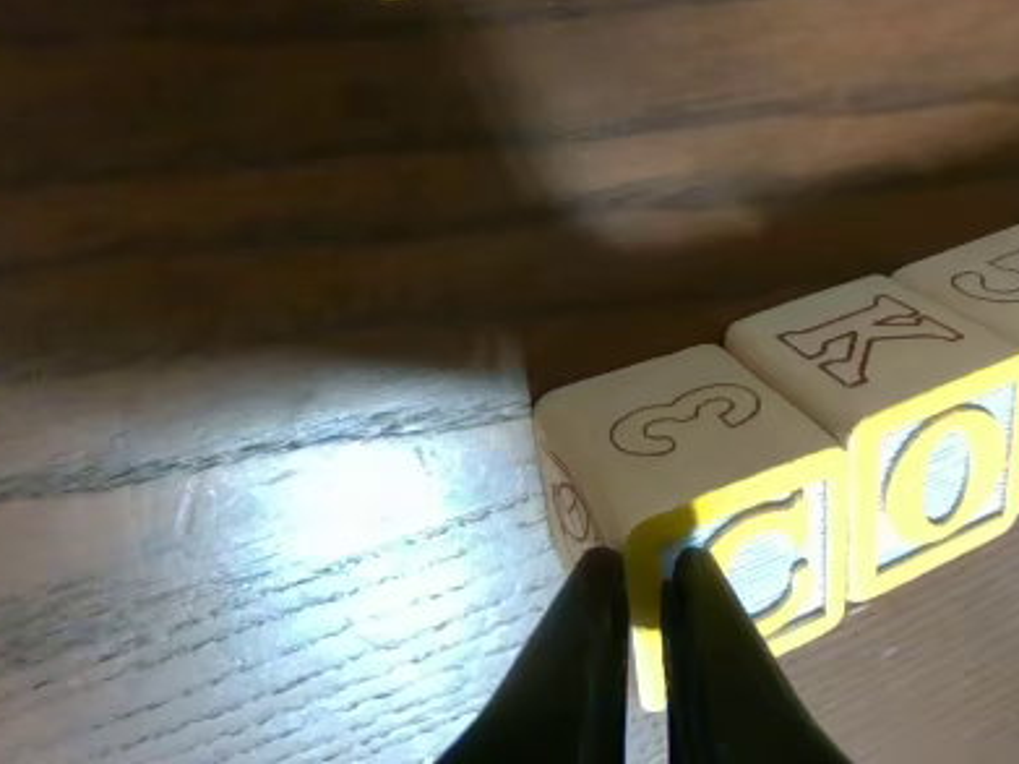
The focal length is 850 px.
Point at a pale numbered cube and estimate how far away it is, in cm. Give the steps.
Pixel: (895, 371)
Endpoints: (848, 285), (975, 545)
Apparent size = sqrt((975 - 848)^2 + (545 - 285)^2) = 289 px
True size: about 4.0 cm
Distance = focal length * true size / apparent size = 850 * 4.0 / 289 = 11.8 cm
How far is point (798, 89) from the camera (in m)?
0.11
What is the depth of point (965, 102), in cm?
12.8
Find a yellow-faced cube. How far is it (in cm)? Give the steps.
Pixel: (686, 462)
Endpoints: (615, 547), (835, 446)
Apparent size = sqrt((835 - 615)^2 + (547 - 446)^2) = 242 px
True size: about 2.8 cm
Distance = focal length * true size / apparent size = 850 * 2.8 / 242 = 9.8 cm
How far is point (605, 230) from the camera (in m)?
0.11
